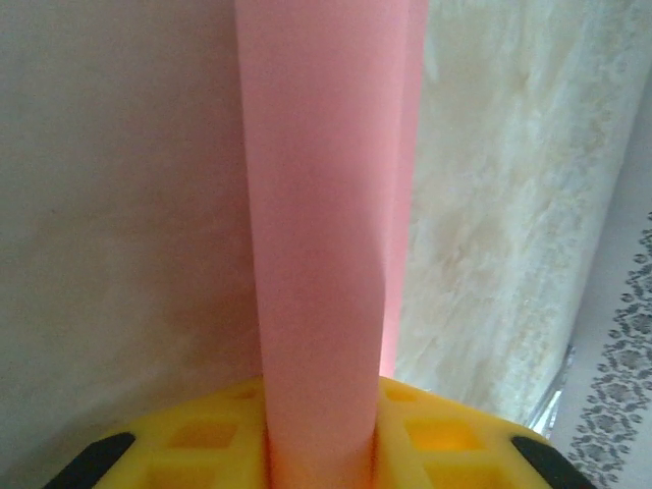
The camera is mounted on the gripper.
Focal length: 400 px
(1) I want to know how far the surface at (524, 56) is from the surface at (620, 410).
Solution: 63.9 centimeters
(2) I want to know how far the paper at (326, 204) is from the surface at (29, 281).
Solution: 4.7 centimeters
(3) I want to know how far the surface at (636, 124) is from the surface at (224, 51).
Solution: 56.5 centimeters
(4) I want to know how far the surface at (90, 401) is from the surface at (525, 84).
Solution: 20.6 centimeters
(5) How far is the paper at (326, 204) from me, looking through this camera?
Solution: 5.3 centimeters
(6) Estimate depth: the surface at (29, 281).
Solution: 6.0 centimeters
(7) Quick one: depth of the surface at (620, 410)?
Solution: 59.1 centimeters
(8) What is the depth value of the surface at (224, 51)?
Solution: 7.3 centimeters
